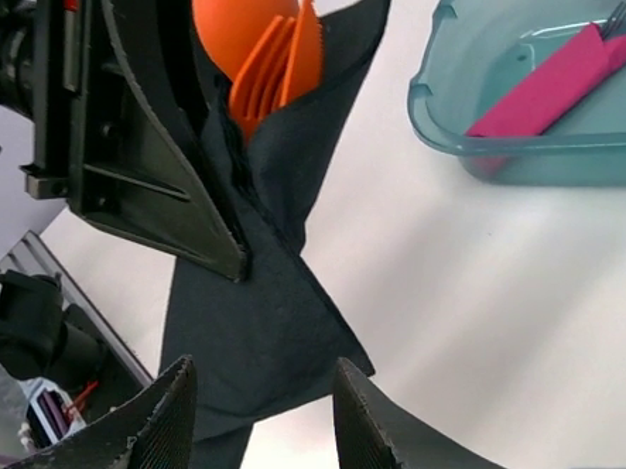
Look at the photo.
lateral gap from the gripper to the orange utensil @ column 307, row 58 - Right by 13mm.
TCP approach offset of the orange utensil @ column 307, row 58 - 85mm.
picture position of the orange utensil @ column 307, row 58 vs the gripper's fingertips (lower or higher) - Higher.
